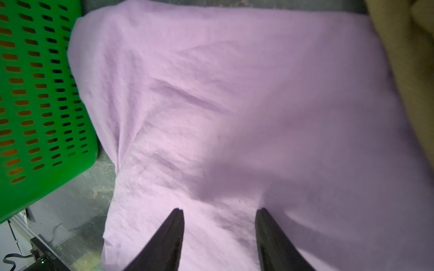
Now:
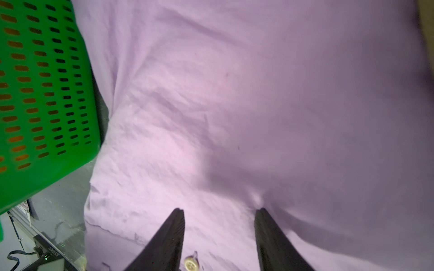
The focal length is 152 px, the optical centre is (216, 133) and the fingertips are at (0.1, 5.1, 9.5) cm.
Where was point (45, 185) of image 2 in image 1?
[43, 194]
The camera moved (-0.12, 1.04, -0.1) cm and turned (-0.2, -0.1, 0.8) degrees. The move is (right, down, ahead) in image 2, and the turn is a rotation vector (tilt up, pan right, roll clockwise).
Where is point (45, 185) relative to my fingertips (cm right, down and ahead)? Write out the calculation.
Same point in image 1: (43, 194)
Lens distortion: small, but non-square pixels can throw off triangulation
Depth by eye ≈ 13.9 cm
Right of the camera ≈ -15.7 cm
Down from the camera ≈ 4.5 cm
Offset = (right, down, depth) − fingertips = (-15.7, 4.5, 13.9) − (0.1, 5.1, 9.5) = (-15.8, -0.6, 4.4) cm
If I closed now, would that point be between the fingertips? no
